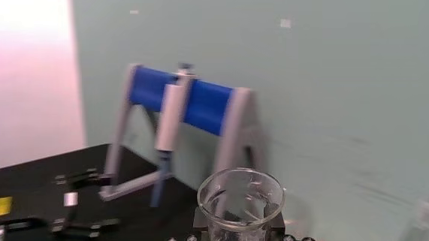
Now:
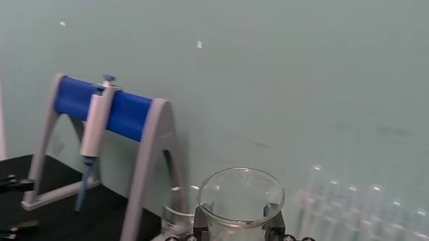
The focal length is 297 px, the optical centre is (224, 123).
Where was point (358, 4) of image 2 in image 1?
out of view
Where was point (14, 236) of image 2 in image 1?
[97, 234]
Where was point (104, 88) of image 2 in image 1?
[179, 77]
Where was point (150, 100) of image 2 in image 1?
[230, 90]
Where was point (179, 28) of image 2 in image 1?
[262, 5]
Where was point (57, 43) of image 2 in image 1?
[130, 33]
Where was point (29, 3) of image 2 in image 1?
out of view
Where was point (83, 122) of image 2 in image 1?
[158, 114]
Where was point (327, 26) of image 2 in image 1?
out of view
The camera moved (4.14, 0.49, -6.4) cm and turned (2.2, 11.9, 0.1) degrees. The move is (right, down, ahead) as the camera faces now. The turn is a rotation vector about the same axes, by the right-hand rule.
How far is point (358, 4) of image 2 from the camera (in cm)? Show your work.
Match in image 1: out of view, so can't triangulate
Depth ≈ 35.4 cm
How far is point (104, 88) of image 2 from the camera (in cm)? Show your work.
Match in image 1: (179, 77)
Lens distortion: small
With the camera's turn undone = (179, 77) rotated by (-2.2, -11.9, -0.1) degrees = (113, 87)
Shift in x = 113 - 104 = 9 px, too small to triangulate
Depth ≈ 47.5 cm
